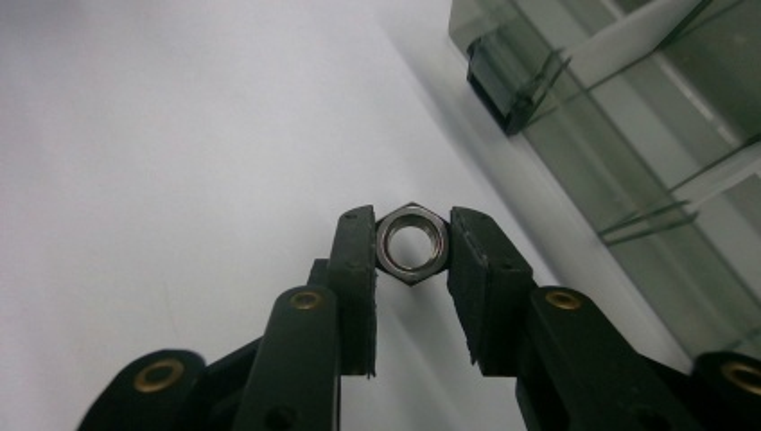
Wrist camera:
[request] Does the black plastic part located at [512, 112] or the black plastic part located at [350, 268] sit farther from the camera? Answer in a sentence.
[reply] Of the black plastic part located at [512, 112] and the black plastic part located at [350, 268], the more distant from the viewpoint is the black plastic part located at [512, 112].
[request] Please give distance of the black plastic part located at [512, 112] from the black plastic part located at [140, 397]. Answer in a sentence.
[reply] The real-world distance between the black plastic part located at [512, 112] and the black plastic part located at [140, 397] is approximately 118 millimeters.
